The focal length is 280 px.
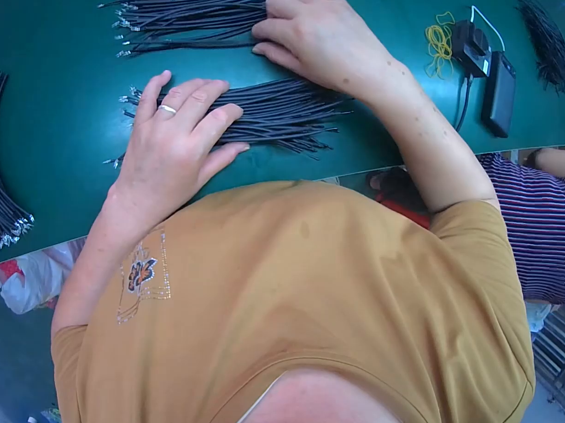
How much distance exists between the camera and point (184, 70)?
269 millimetres

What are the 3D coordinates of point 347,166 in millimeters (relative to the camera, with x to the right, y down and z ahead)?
(81, -56, 342)

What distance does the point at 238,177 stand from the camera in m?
0.310

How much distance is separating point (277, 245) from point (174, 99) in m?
0.162

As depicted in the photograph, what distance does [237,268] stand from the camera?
7.80 inches

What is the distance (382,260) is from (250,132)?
0.178 m

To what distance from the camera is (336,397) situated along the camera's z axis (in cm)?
13.2

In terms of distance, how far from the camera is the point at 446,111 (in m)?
0.368

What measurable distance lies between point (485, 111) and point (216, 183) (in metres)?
0.468

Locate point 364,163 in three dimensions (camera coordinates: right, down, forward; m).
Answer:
(0.107, -0.062, 0.352)

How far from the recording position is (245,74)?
28.7 cm

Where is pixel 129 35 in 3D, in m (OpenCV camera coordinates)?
(-0.160, -0.198, 0.231)

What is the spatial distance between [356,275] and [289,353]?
0.238ft

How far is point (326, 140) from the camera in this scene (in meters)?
0.321

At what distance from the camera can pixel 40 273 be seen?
1.559ft

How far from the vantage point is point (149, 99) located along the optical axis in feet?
0.756

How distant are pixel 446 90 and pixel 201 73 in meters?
0.352

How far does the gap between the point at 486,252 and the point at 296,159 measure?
229mm
